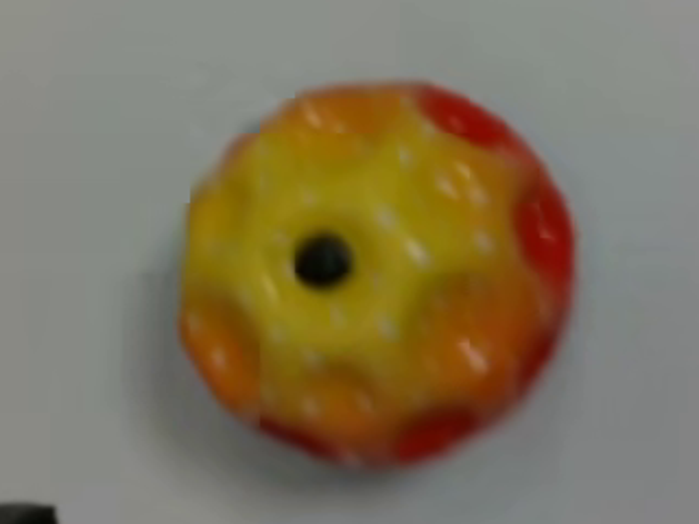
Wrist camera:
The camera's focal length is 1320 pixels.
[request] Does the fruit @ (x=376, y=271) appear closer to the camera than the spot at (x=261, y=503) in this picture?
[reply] yes
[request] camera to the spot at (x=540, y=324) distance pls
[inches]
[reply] That's 8.3 in.
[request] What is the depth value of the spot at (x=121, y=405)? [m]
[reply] Close to 0.245 m.
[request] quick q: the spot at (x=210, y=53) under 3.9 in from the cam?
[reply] no
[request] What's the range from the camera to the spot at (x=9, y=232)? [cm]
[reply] 25.0 cm from the camera.
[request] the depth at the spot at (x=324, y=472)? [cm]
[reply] The spot at (x=324, y=472) sits about 24.0 cm away.
